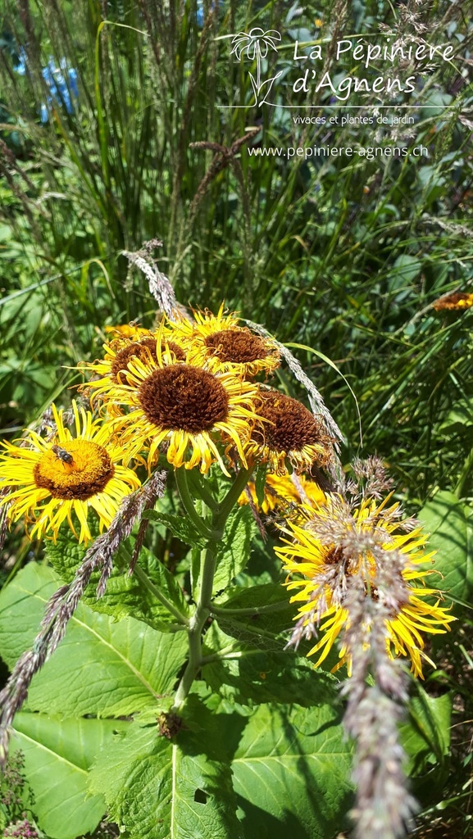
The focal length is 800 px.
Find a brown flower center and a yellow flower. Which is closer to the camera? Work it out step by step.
Brown flower center: at (183, 398), depth ≈ 36.2 cm
Yellow flower: at (350, 562), depth ≈ 32.6 cm
Compare the depths: 32.6 < 36.2
Closer: yellow flower
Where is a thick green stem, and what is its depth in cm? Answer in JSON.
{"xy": [204, 578], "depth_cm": 40.8}
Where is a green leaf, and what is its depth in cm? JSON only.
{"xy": [122, 585], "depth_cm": 43.3}
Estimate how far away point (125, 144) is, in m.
0.639
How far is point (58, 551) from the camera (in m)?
0.432
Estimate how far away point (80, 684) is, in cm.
48.2
